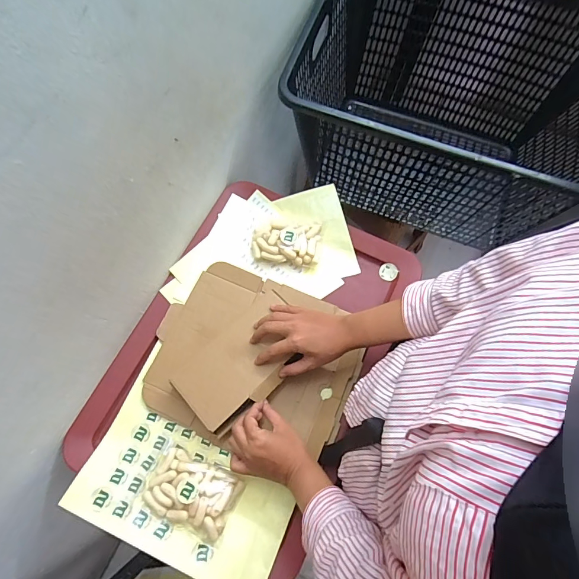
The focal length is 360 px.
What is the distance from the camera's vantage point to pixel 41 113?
0.278m

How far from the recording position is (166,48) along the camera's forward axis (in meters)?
0.370

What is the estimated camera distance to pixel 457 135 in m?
0.931

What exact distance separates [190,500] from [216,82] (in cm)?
55.3

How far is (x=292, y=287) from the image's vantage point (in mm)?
600

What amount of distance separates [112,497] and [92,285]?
29.3cm

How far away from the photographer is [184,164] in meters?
0.501

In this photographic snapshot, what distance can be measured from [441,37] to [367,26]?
0.524 feet

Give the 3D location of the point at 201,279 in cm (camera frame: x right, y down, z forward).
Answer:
(-14.7, -1.7, 60.7)

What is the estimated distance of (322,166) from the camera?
0.708 m

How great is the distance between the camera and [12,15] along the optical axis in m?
0.233

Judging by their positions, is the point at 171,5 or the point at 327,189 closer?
the point at 171,5

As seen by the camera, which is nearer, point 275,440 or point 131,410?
point 275,440

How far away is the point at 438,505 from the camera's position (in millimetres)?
195

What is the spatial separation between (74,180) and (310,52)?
1.653 feet

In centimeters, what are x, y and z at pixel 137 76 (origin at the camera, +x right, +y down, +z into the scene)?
(-14.8, -20.7, 35.4)

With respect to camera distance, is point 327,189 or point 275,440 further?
point 327,189

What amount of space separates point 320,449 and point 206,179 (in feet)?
1.437

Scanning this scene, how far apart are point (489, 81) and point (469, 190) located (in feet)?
1.323

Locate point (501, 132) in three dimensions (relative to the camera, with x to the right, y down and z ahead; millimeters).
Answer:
(523, -386, 895)

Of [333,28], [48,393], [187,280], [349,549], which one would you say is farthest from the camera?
[333,28]

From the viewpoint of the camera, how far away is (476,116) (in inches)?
35.17

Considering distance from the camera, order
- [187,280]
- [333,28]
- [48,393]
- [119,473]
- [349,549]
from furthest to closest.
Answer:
[333,28] → [187,280] → [119,473] → [48,393] → [349,549]
